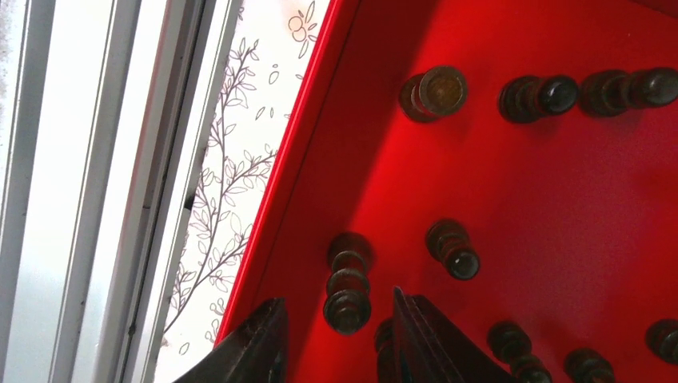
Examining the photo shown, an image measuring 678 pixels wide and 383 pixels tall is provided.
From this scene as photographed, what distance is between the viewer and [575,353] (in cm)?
13.6

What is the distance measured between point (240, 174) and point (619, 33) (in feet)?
0.463

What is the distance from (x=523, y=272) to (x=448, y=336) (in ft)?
0.266

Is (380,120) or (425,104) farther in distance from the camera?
(380,120)

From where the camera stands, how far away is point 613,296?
0.132 m

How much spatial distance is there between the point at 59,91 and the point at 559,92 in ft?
0.559

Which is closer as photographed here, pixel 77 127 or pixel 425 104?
pixel 425 104

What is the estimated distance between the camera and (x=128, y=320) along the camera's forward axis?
153 millimetres

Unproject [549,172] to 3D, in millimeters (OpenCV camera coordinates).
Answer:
(76, -8, 124)

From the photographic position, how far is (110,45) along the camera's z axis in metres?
0.124

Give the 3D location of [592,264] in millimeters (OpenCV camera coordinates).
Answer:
(96, 27, 130)

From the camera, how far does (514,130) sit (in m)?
0.122

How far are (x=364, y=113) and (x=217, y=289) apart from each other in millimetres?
93

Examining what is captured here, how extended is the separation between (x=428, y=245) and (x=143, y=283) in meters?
0.122

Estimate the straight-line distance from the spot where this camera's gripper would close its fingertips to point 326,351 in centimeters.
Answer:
5.7

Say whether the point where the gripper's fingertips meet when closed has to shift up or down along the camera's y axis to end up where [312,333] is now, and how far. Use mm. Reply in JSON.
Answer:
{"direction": "down", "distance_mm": 24}

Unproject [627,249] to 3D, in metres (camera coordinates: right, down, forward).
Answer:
(0.108, 0.021, 0.128)

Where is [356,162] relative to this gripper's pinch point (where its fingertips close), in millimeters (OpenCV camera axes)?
(4, -46, 31)

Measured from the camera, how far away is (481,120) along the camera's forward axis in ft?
0.399

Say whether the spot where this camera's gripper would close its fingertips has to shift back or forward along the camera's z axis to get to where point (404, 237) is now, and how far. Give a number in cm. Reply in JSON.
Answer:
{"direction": "forward", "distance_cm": 3.6}

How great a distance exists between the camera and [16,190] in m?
0.136

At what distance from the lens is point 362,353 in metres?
0.141

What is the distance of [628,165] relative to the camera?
0.122 metres

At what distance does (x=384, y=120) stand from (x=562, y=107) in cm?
5.4
